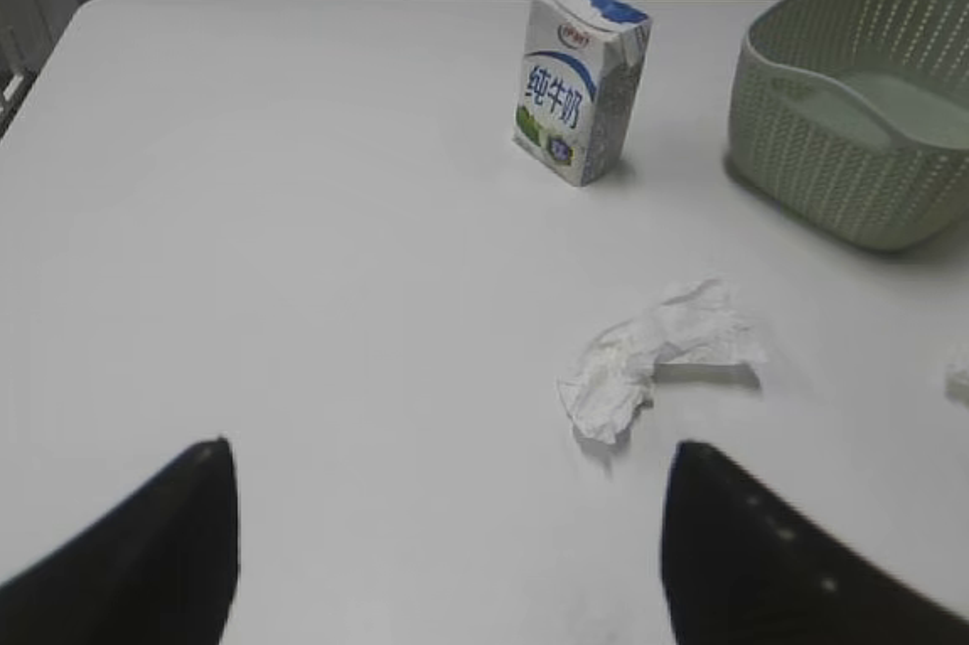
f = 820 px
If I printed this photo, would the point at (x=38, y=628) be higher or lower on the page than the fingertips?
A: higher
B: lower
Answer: B
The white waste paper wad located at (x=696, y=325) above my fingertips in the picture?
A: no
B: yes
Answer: B
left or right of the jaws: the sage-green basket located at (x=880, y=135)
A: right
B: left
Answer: A
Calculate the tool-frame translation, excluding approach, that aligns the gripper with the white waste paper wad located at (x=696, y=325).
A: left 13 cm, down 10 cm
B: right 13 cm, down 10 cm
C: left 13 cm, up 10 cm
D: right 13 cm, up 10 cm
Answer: B
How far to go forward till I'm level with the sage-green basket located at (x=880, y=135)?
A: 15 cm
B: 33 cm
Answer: B
